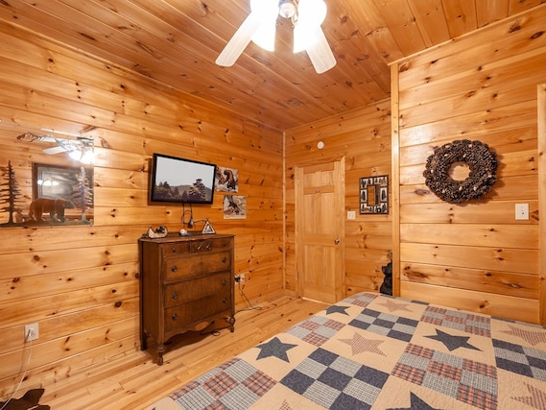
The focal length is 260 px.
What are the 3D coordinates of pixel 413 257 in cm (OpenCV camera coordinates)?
(114, 43, 212)

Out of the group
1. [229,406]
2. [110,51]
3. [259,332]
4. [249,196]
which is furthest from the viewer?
[249,196]

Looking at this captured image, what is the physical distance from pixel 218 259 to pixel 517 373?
2208mm

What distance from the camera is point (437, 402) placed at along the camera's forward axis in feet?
2.72

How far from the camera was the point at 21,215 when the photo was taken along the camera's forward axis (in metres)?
1.87

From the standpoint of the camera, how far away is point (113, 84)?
7.62 ft

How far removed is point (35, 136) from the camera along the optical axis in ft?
6.32

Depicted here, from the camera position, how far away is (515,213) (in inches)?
68.4

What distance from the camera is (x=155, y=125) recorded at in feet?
8.60

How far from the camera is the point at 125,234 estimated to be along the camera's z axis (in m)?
2.38

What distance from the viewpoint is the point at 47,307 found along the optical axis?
196 cm

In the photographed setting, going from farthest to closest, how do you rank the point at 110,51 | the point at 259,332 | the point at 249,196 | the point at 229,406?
the point at 249,196
the point at 259,332
the point at 110,51
the point at 229,406

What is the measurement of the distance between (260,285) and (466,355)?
2.82 meters

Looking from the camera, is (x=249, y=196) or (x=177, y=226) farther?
(x=249, y=196)

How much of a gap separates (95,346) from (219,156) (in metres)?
2.23

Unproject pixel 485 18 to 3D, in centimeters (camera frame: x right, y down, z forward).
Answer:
(145, -127, 180)

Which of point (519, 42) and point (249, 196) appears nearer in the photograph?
point (519, 42)

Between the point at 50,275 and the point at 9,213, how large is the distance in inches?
20.6

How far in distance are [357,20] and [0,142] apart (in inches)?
104

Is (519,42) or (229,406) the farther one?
(519,42)

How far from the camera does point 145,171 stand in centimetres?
254

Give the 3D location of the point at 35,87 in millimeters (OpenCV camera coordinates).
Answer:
(-1778, -879, 1938)

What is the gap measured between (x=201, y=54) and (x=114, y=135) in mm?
1062
